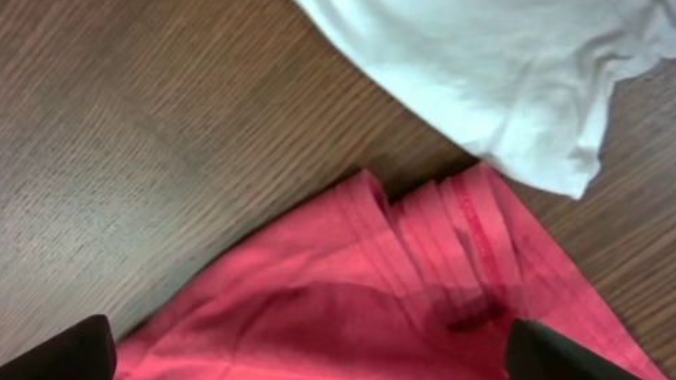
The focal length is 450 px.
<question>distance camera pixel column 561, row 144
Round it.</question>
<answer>Looks like 0.17 meters.</answer>
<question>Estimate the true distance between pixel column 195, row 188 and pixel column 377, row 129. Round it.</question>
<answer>They're about 0.08 meters apart.</answer>
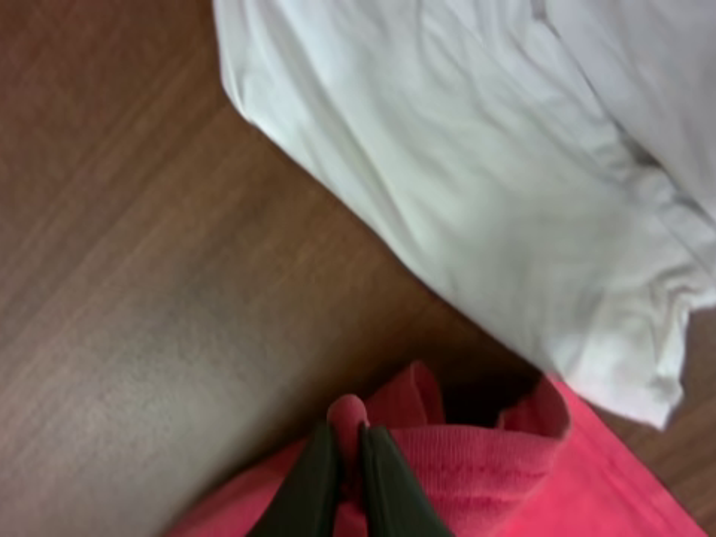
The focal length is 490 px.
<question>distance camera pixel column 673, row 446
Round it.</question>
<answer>Looks like 0.20 meters.</answer>
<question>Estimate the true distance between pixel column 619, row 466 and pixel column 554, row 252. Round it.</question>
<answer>They're about 0.10 meters apart.</answer>
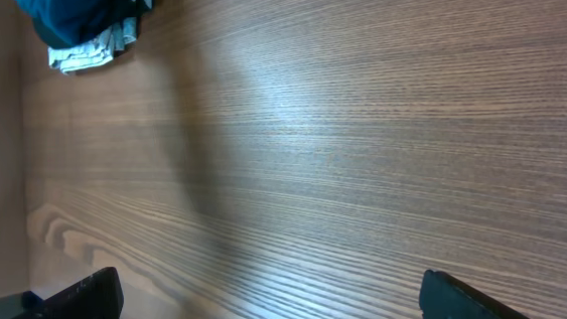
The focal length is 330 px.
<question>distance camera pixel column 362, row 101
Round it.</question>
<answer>Looks like 0.31 meters.</answer>
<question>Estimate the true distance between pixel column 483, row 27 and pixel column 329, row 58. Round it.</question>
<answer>They're about 0.13 meters apart.</answer>
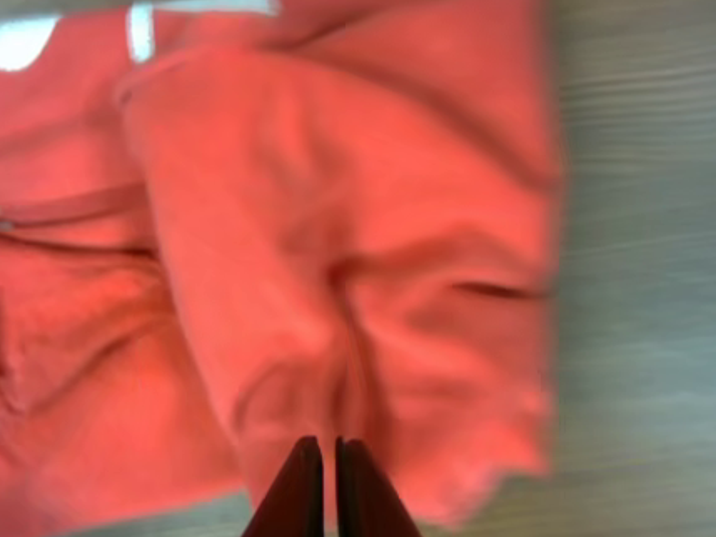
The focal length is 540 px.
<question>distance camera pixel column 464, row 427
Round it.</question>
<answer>Looks like 0.21 meters.</answer>
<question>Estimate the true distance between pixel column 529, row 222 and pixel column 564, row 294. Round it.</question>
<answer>They're about 0.04 meters apart.</answer>
